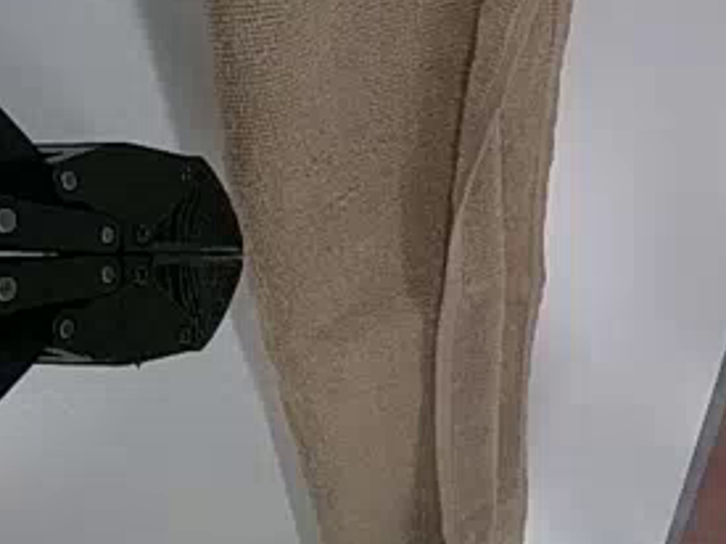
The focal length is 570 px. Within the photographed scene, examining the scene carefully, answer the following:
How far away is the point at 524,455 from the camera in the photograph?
41.2cm

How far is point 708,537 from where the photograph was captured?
10.338 ft

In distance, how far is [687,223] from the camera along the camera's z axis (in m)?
0.37

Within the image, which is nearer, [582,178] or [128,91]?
[128,91]

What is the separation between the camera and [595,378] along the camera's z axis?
0.42 meters

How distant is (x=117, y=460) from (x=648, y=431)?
1.382 feet

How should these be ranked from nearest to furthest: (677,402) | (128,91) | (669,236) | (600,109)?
(128,91) < (600,109) < (669,236) < (677,402)

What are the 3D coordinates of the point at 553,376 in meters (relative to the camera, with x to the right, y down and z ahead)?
(0.136, 0.074, 0.397)

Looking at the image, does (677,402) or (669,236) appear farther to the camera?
(677,402)

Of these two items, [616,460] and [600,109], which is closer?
[600,109]

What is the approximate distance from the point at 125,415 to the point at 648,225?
0.33 metres

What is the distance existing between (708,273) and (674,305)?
0.04 m

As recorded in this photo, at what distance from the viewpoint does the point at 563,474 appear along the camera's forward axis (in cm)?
46.7

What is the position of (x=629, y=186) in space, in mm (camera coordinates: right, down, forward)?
(165, -53, 336)

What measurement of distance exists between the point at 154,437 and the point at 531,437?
0.857 ft

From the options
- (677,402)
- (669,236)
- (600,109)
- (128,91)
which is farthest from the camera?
(677,402)

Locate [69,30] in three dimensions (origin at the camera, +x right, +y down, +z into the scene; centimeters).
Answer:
(-11.3, -9.4, 23.4)

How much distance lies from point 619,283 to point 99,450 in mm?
328

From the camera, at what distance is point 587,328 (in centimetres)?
38.7

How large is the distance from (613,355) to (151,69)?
355 mm

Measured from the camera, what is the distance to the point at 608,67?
0.29 m

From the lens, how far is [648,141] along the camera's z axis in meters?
0.32

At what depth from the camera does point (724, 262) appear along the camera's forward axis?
1.354 feet
